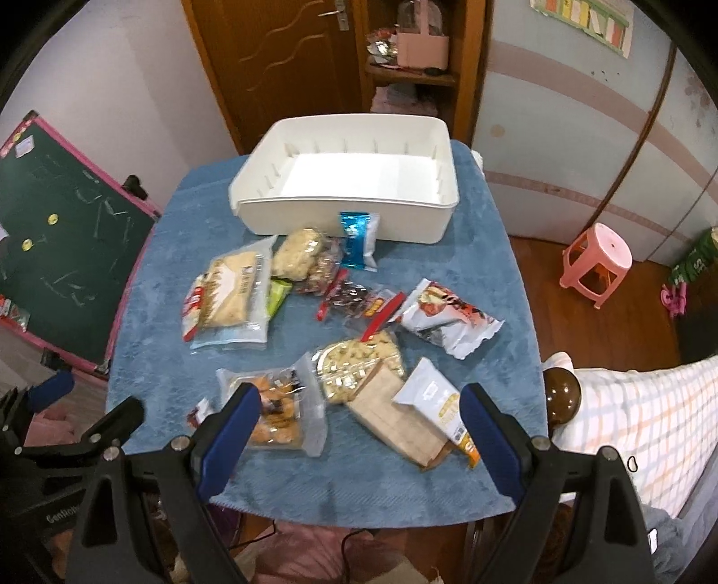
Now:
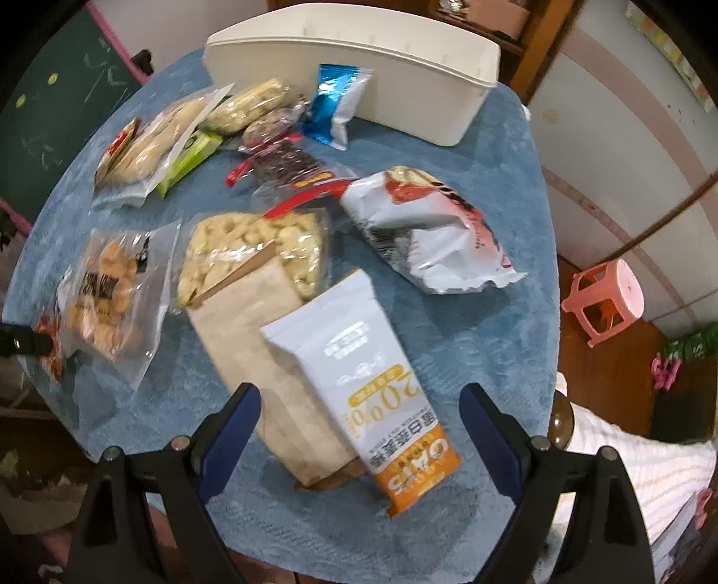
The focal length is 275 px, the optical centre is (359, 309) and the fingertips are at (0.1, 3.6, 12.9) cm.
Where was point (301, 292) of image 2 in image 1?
[398, 375]
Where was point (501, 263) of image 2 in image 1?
[487, 322]
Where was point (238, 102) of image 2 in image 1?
[297, 257]
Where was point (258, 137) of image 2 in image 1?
[323, 283]
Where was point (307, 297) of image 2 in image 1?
[402, 376]
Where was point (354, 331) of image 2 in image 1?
[432, 386]
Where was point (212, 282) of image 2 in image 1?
[348, 384]
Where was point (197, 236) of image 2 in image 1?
[325, 361]
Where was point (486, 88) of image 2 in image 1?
[454, 206]
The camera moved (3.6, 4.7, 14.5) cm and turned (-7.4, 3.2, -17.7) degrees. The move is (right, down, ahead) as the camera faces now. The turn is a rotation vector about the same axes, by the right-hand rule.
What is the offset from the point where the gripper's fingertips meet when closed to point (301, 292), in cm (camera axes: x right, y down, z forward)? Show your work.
In image 1: (398, 375)
Lens distortion: small
Corrected for the turn = (398, 375) rotated by (7.4, -3.2, 17.7) degrees = (366, 345)
Shift in x = 366 - 301 = 65 px
Pixels from centre = 366 - 359 = 7 px
Depth = (focal length * move right - pixels from centre * move ahead) / shift = (275 * 3.6 - 7 * 14.5) / 65 = (990 - 101.5) / 65 = 888.5 / 65 = 13.7 cm
Right of the camera = (x - centre x) * depth / focal length = (301 - 359) * 13.7 / 275 = -2.9 cm
Down from the camera = (y - centre y) * depth / focal length = (292 - 309) * 13.7 / 275 = -0.8 cm
From the fingertips = (right, down, depth) - fingertips = (-2.9, -0.8, 13.7) - (0.1, 3.6, 12.9) = (-3.0, -4.4, 0.8) cm
Is that point where the fingertips would close? no
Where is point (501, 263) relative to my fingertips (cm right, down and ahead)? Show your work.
In image 1: (487, 322)
Lens distortion: too large to triangulate
Depth by eye: about 14.2 cm
Right of the camera: about 8.1 cm
Down from the camera: about -2.7 cm
From the fingertips = (right, down, depth) - fingertips = (8.1, -2.7, 14.2) - (0.1, 3.6, 12.9) = (8.0, -6.3, 1.3) cm
Is that point where the fingertips would close? no
